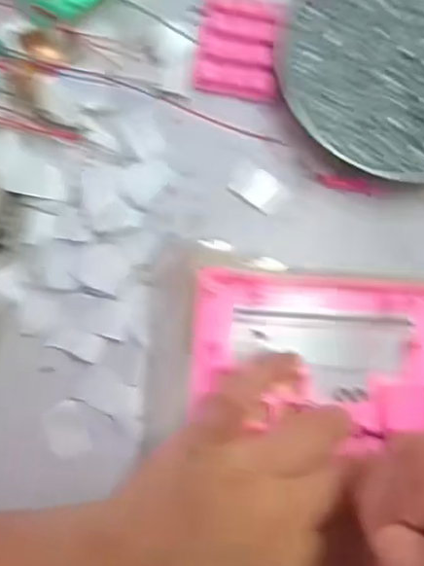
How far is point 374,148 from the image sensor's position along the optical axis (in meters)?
0.372

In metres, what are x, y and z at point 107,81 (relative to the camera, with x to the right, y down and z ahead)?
(-0.059, -0.114, 0.369)

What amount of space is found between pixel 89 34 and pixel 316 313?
0.200 meters

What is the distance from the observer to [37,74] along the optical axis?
36.2 cm

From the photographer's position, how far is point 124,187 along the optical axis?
36.7 centimetres

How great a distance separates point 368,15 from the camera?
370mm

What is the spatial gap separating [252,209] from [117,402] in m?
0.131

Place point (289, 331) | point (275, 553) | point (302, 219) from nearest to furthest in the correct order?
point (275, 553) → point (289, 331) → point (302, 219)

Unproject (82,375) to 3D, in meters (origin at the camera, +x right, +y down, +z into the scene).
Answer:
(-0.071, 0.051, 0.363)

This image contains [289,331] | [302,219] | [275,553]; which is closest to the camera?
[275,553]

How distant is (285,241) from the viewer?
378mm

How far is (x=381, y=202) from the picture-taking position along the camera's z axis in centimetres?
37.6

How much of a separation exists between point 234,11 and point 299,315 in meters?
0.177

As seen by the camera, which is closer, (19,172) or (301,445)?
(301,445)

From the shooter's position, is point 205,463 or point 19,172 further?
point 19,172

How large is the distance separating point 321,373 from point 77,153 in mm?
179

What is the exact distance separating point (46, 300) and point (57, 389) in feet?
0.162

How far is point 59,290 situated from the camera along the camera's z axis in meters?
0.365

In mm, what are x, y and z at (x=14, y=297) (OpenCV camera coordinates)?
(-109, 8, 361)

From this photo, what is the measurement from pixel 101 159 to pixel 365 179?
0.149 m

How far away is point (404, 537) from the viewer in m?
0.204

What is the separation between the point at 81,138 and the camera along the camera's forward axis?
14.38 inches

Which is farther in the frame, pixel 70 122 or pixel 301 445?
pixel 70 122
